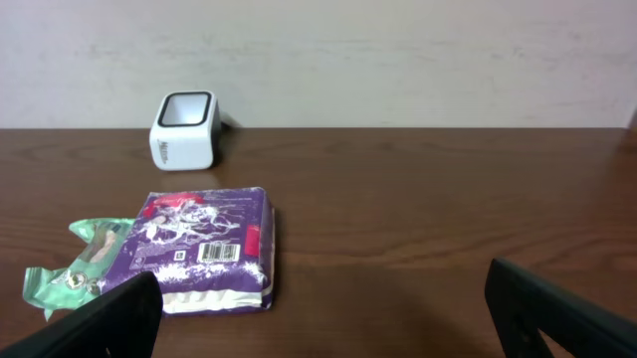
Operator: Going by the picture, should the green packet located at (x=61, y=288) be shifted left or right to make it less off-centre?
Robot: right
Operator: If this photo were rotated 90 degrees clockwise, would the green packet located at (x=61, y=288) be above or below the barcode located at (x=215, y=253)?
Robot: above
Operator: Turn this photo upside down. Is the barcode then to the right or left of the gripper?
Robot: right
